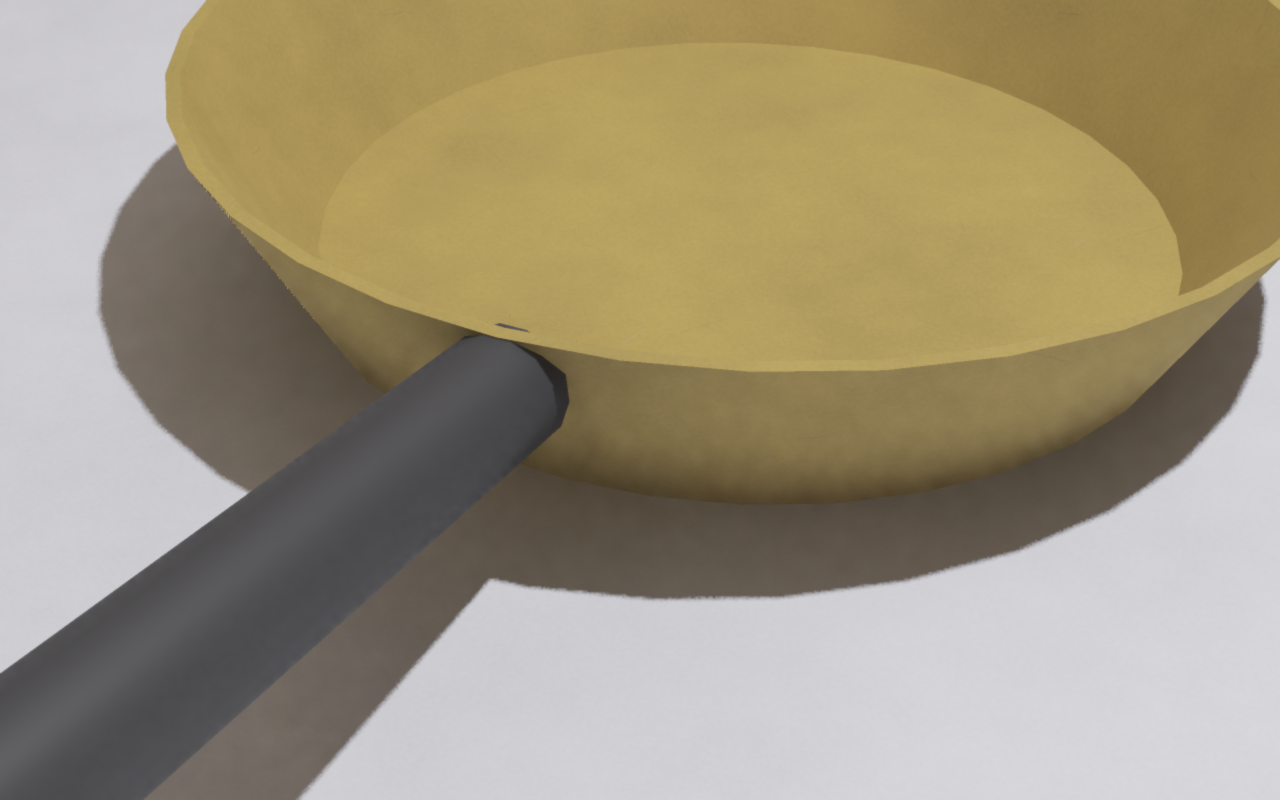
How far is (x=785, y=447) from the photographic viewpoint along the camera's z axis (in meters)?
0.328

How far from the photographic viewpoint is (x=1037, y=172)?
17.52 inches

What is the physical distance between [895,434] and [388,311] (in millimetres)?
87

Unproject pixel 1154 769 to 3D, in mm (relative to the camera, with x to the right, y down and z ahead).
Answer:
(78, 56, 296)

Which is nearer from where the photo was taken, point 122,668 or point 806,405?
point 122,668

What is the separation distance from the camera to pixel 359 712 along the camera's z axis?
1.000 ft

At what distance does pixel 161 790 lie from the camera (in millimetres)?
291

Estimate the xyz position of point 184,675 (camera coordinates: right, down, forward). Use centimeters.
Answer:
(-5.3, 3.2, 22.7)

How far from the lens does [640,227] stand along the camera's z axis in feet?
1.387

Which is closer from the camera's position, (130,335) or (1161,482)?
(1161,482)

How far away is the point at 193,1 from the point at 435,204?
14.2 cm

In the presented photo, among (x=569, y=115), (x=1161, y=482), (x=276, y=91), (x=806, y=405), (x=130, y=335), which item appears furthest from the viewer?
(x=569, y=115)

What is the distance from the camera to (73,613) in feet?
1.061

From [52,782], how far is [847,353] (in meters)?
0.210

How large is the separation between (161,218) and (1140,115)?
224mm

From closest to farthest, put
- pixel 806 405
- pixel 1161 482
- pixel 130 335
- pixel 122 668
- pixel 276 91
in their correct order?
1. pixel 122 668
2. pixel 806 405
3. pixel 1161 482
4. pixel 130 335
5. pixel 276 91

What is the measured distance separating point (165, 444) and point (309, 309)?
0.037m

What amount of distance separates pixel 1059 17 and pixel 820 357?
140 mm

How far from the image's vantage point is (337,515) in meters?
0.259

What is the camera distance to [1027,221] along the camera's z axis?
42.6cm

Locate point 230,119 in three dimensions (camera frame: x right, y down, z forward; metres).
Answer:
(-0.085, -0.058, 0.402)

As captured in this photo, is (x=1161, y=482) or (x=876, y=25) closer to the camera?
(x=1161, y=482)

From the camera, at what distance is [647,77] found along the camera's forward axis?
484mm
